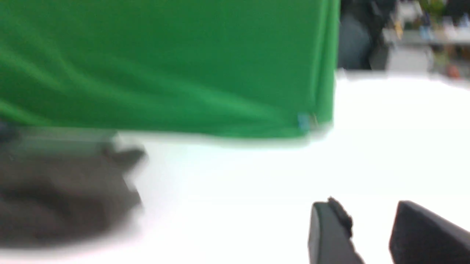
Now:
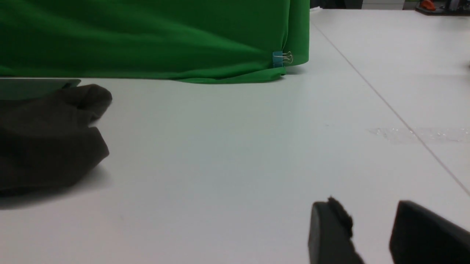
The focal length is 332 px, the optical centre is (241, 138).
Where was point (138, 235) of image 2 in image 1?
out of view
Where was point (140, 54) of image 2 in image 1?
[175, 111]
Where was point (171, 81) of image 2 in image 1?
[201, 137]
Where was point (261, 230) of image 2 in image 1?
out of view
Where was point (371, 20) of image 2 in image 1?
[395, 82]
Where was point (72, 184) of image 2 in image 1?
[107, 235]
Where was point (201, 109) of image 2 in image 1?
[228, 165]
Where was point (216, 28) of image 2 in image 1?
[245, 91]
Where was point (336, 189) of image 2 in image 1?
hidden
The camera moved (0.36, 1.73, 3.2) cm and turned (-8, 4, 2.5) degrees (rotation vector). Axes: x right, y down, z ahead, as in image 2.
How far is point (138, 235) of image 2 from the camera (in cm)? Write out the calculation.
Match in image 1: out of view, so can't triangulate
Estimated depth ≈ 32.9 cm
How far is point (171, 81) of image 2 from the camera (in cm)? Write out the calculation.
Match in image 1: (201, 137)
Lens distortion: small
With the camera's turn undone = (201, 137) rotated by (8, -4, -2.5) degrees = (176, 92)
Parallax in y = 92 - 81 = 11 px
Pixels from centre = 92 - 138 = -46 px
Depth = (focal length * move down - pixels from centre * move ahead) / parallax = (332 * 1.73 - (-46) * 3.2) / 11 = (574.36 - (-147.2)) / 11 = 721.56 / 11 = 65.6 cm
